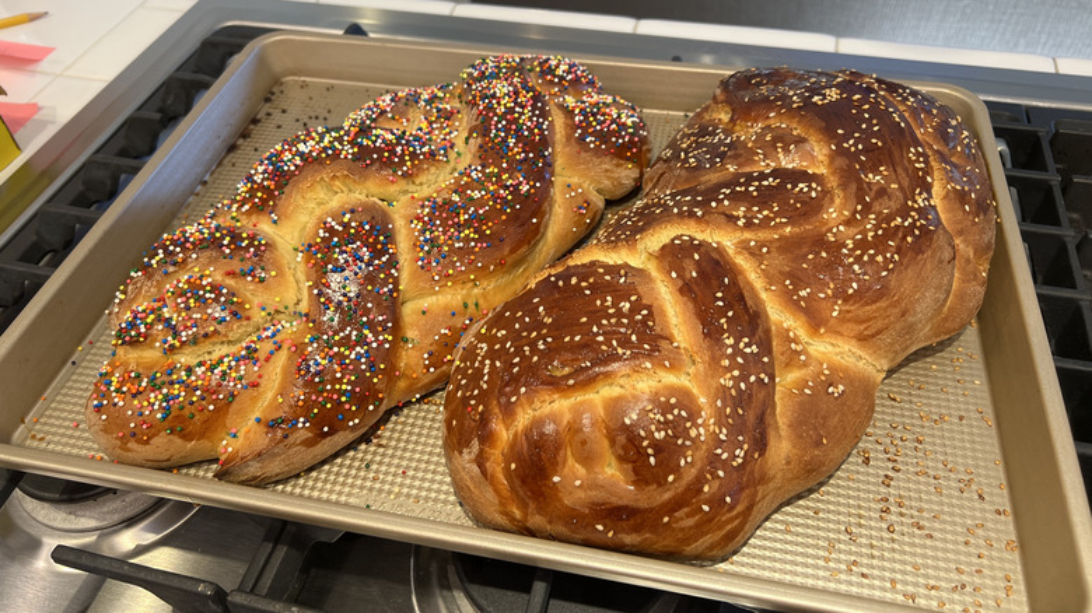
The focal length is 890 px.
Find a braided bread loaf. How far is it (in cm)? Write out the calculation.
Location: (356, 266)
Edge pixels: (100, 442), (616, 98)
Apparent size = √((616 − 100)² + (442 − 98)²) = 620 px
Actual size ≈ 30.0 cm
Distance = focal length × actual size ÷ apparent size = 890 × 30.0 ÷ 620 = 43.1 cm
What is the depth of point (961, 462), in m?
0.414
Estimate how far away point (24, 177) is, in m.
0.529
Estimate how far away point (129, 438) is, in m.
0.401
